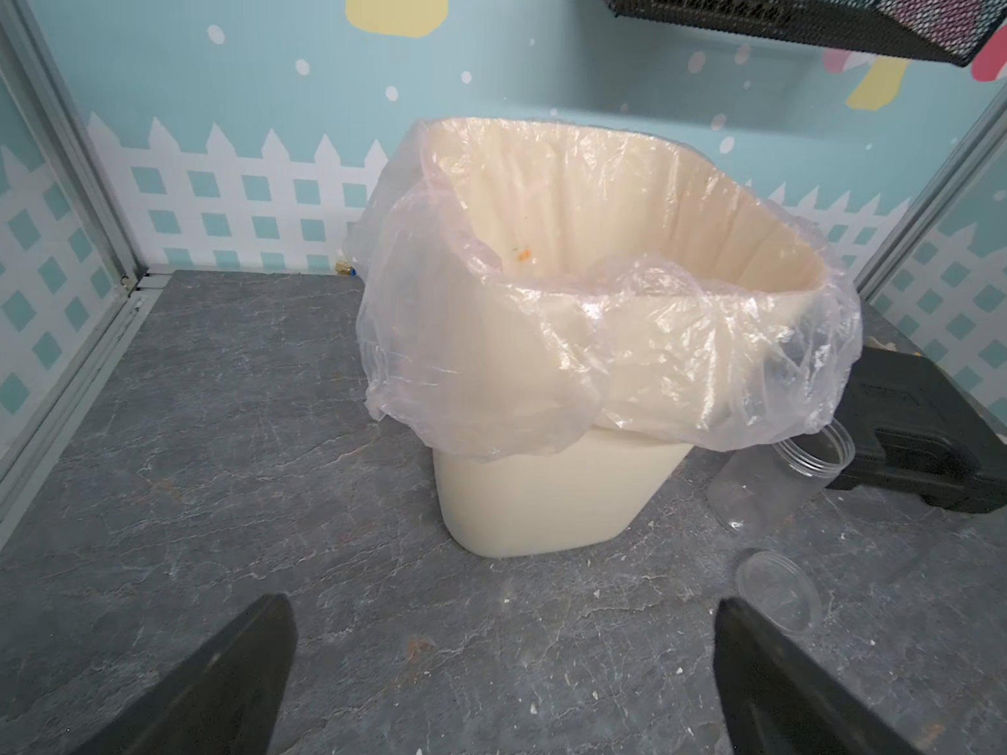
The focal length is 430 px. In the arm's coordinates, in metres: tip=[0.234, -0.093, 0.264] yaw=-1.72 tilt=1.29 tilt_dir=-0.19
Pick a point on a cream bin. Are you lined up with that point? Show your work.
Cream bin: pixel (543, 497)
Going straight down, the gripper lands: below the picture
Offset right in the picture ≈ 0.050 m
Offset up in the picture ≈ 0.124 m
Picture right, in the arm's axes = (cos(yaw), sin(yaw)) = (cos(-1.72), sin(-1.72)) = (-0.149, -0.989)
Picture up, in the arm's axes = (-sin(yaw), cos(yaw)) = (0.989, -0.149)
Move = offset right · picture right + offset up · picture up = 0.050 · (-0.149, -0.989) + 0.124 · (0.989, -0.149) = (0.115, -0.068) m
Goal = tip + move = (0.234, -0.093) + (0.115, -0.068) = (0.349, -0.161) m
Length of the move = √(0.115² + (-0.068)²) = 0.134 m
Lined up (within 0.02 m)? 0.134 ≥ 0.02, so no
